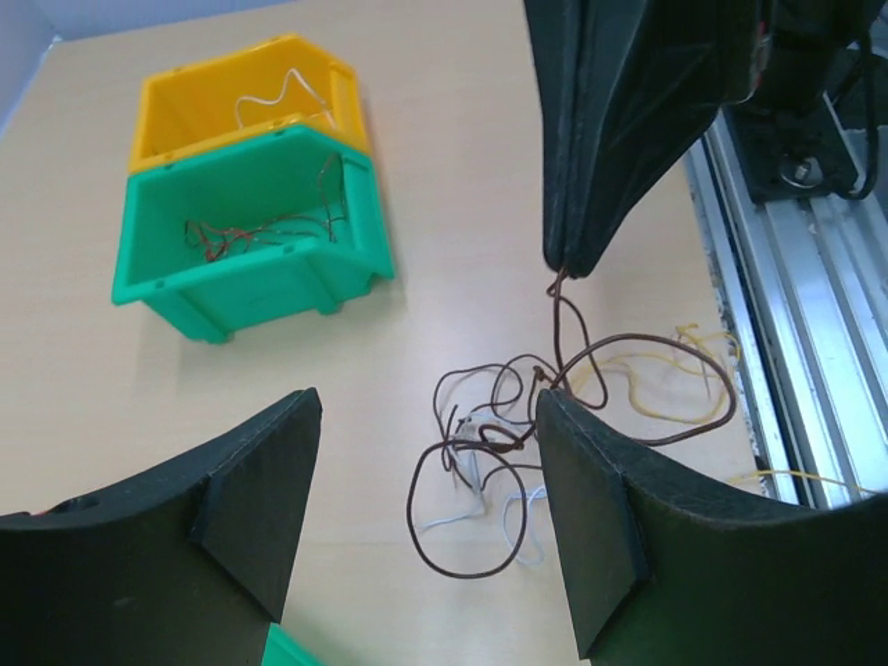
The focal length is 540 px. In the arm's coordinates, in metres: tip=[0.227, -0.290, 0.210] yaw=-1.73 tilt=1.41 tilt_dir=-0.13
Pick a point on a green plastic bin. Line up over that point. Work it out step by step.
Green plastic bin: at (287, 179)
Going straight down, the gripper lands at: (507, 532)
Error right in the image: about -0.153 m
Error up in the image: about 0.266 m
Image right, in the arm's axes = (cos(yaw), sin(yaw)) = (cos(-1.73), sin(-1.73)) = (-0.159, -0.987)
Image up, in the arm's axes = (-sin(yaw), cos(yaw)) = (0.987, -0.159)
Move = error right * image right + error up * image up = -0.153 * (-0.159, -0.987) + 0.266 * (0.987, -0.159) = (0.287, 0.109) m
Target = tip + move = (0.227, -0.290) + (0.287, 0.109) = (0.514, -0.181) m
Distance to move = sqrt(0.287^2 + 0.109^2) = 0.307 m
Lined up before moving (within 0.02 m)? 0.307 >= 0.02, so no
